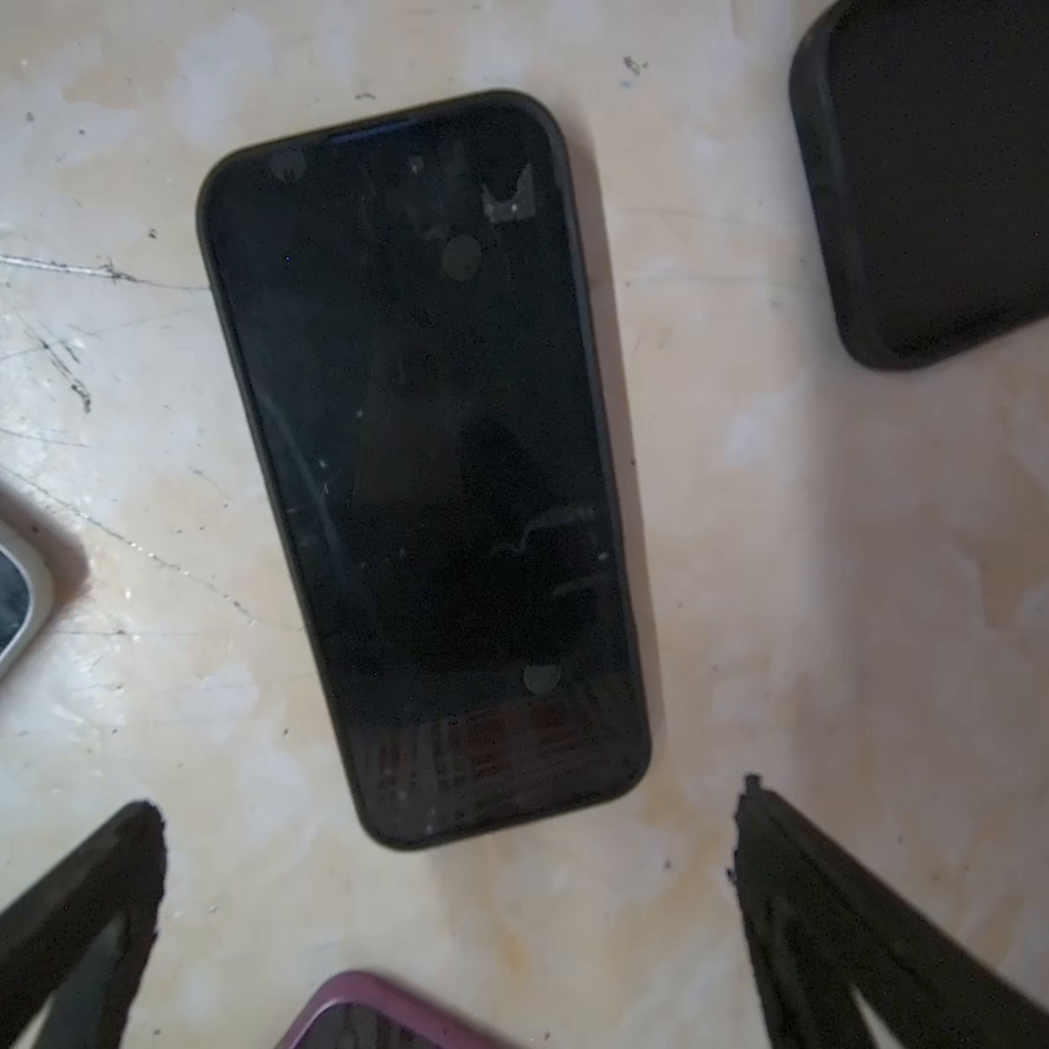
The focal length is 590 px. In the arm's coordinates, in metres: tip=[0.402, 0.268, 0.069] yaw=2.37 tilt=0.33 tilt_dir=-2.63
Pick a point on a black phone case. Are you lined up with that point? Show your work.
Black phone case: at (1004, 71)
Going straight down, the gripper lands at: (421, 706)
Offset right in the image ≈ 0.126 m
Offset up in the image ≈ 0.133 m
Image right, in the arm's axes = (cos(yaw), sin(yaw)) = (cos(2.37), sin(2.37)) = (-0.717, 0.697)
Image up, in the arm's axes = (-sin(yaw), cos(yaw)) = (-0.697, -0.717)
Move = offset right × image right + offset up × image up = 0.126 × (-0.717, 0.697) + 0.133 × (-0.697, -0.717) = (-0.183, -0.008) m
Target = tip + move = (0.402, 0.268) + (-0.183, -0.008) = (0.219, 0.260) m
Length of the move = √((-0.183)² + (-0.008)²) = 0.183 m
Lined up (within 0.02 m)? 0.183 ≥ 0.02, so no
